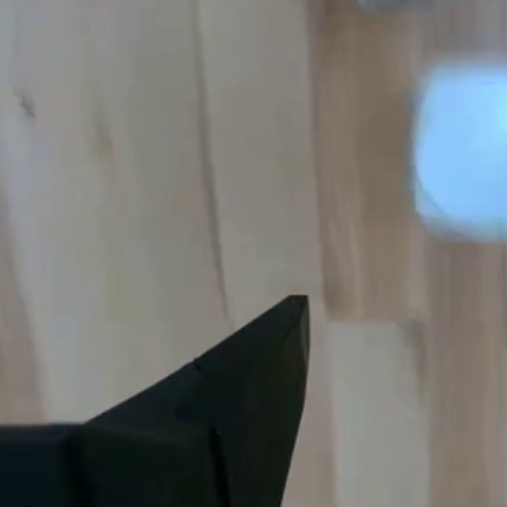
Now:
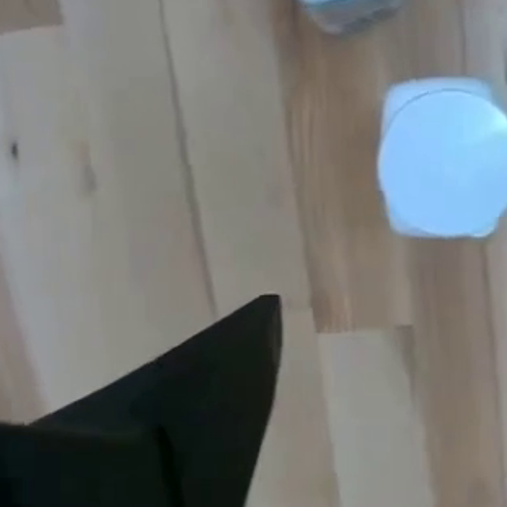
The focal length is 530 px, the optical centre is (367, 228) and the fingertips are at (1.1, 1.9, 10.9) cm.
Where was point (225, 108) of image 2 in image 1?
[251, 79]
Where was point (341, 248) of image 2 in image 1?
[358, 234]
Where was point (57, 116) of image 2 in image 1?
[74, 76]
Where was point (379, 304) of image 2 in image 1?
[393, 295]
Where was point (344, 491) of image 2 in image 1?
[342, 484]
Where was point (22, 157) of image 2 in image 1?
[37, 118]
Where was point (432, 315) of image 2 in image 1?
[447, 311]
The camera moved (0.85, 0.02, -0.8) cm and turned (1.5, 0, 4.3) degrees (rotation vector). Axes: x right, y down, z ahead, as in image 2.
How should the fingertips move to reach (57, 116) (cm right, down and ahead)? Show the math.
Same point in image 1: (74, 76)
Lens distortion: small, but the parallax is too slight for a reliable depth
Depth ~ 22.9 cm
Right of the camera ~ -13.6 cm
Down from the camera ~ -4.9 cm
From the fingertips = (right, down, depth) - fingertips = (-13.6, -4.9, 22.9) - (1.1, 1.9, 10.9) = (-14.7, -6.8, 12.0) cm
Is that point where the fingertips would close? no
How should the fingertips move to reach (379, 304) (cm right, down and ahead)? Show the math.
Same point in image 1: (393, 295)
Lens distortion: small
Without the rotation = (393, 295) rotated by (-1.5, 0, -4.3) degrees = (399, 307)
Parallax in x = 399 - 379 = 20 px
Pixels from centre = 399 - 367 = 32 px
Depth = (focal length * move right - pixels from centre * move ahead) / parallax = (530 * 0.85 - 32 * (-0.8)) / 20 = (450.5 - (-25.6)) / 20 = 476.1 / 20 = 23.8 cm
Right of the camera = (x - centre x) * depth / focal length = (379 - 367) * 23.8 / 530 = 0.5 cm
Down from the camera = (y - centre y) * depth / focal length = (304 - 228) * 23.8 / 530 = 3.4 cm
From the fingertips = (right, down, depth) - fingertips = (0.5, 3.4, 23.8) - (1.1, 1.9, 10.9) = (-0.6, 1.5, 12.9) cm
Is that point where the fingertips would close? no
